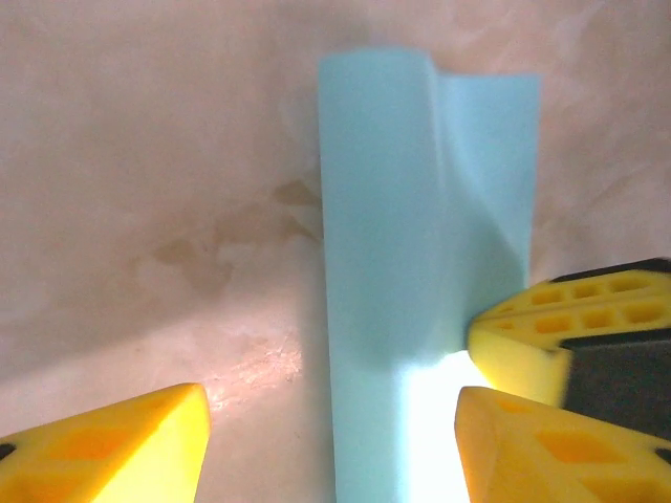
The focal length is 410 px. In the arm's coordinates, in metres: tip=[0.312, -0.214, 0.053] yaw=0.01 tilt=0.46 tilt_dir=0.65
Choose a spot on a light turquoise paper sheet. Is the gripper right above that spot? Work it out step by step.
Light turquoise paper sheet: pixel (430, 149)
Where the gripper would land: (286, 343)
Error right in the picture: about 0.046 m
Error up in the picture: about 0.060 m
Picture right, in the arm's axes = (cos(yaw), sin(yaw)) = (cos(0.01), sin(0.01)) = (1.000, 0.010)
Picture up, in the arm's axes = (-sin(yaw), cos(yaw)) = (-0.010, 1.000)
Move = error right * picture right + error up * picture up = 0.046 * (1.000, 0.010) + 0.060 * (-0.010, 1.000) = (0.045, 0.060) m
Target = tip + move = (0.312, -0.214) + (0.045, 0.060) = (0.357, -0.154) m
Length of the move = sqrt(0.045^2 + 0.060^2) = 0.075 m
Lined up (within 0.02 m)? 0.075 >= 0.02, so no
